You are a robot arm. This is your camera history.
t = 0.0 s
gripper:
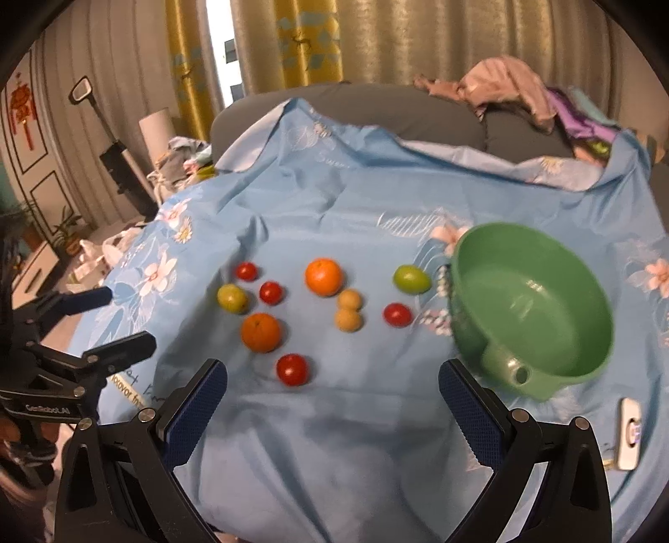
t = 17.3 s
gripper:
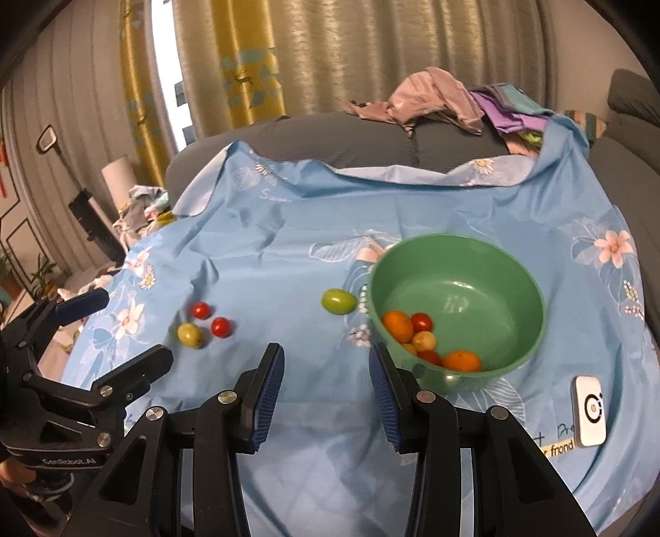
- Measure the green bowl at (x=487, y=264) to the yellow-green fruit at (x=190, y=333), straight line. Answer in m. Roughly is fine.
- 0.41 metres
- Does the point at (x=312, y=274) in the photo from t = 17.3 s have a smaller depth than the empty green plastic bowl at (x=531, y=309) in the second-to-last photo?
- no
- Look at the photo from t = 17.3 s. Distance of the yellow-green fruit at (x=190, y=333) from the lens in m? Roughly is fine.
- 0.30 metres
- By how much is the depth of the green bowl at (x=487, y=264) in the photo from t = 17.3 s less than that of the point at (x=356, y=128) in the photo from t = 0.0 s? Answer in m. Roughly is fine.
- 0.21 metres
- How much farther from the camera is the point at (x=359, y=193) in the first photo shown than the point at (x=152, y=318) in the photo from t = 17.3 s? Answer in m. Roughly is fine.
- 0.09 metres
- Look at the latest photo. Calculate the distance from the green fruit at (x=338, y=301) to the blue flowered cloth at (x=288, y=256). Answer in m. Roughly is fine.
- 0.13 metres
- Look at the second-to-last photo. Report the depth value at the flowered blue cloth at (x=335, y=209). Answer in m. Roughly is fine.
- 0.39 metres
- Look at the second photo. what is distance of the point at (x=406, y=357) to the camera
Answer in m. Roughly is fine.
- 0.19 metres
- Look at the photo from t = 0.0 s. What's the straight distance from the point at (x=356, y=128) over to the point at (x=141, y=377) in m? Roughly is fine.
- 0.61 metres
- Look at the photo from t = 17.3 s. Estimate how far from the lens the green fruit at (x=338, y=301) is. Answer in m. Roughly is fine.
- 0.32 metres
